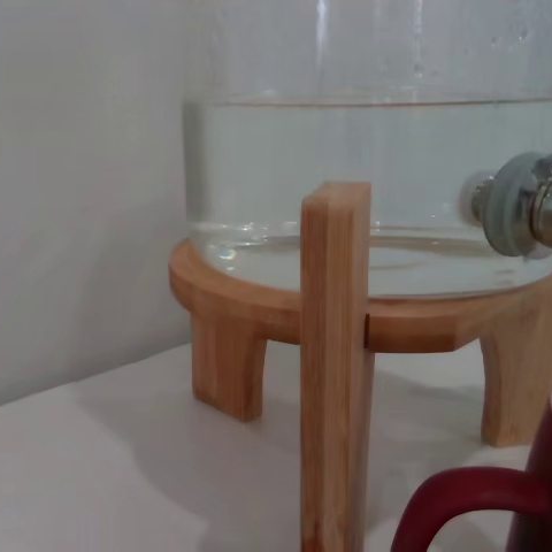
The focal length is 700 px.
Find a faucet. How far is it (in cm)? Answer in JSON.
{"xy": [545, 206], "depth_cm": 21.1}
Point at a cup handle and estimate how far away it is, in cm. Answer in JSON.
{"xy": [452, 501], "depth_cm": 18.3}
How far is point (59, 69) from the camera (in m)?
0.368
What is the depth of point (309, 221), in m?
0.188
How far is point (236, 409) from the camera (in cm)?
36.6
